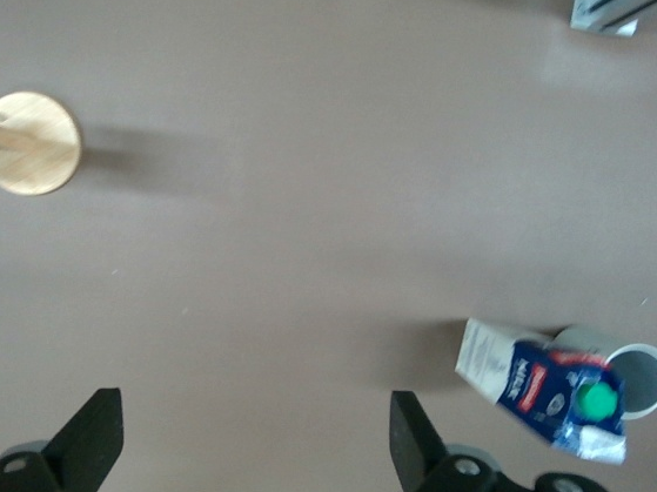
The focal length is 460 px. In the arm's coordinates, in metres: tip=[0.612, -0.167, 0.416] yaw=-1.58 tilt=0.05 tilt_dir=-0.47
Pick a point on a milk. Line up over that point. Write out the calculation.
Milk: pixel (545, 383)
Going straight down, the gripper lands at: (270, 279)
Offset right in the picture ≈ 0.263 m
Offset up in the picture ≈ -0.085 m
Picture right, in the arm's axes = (cos(yaw), sin(yaw)) = (cos(-1.58), sin(-1.58)) = (-0.009, -1.000)
Picture up, in the arm's axes = (-sin(yaw), cos(yaw)) = (1.000, -0.009)
Move = offset right · picture right + offset up · picture up = 0.263 · (-0.009, -1.000) + (-0.085) · (1.000, -0.009) = (-0.087, -0.262) m
Goal = tip + move = (0.612, -0.167) + (-0.087, -0.262) = (0.525, -0.429) m
Length of the move = √((-0.087)² + (-0.262)²) = 0.276 m
Lined up to begin with (within 0.02 m)? 0.276 ≥ 0.02, so no
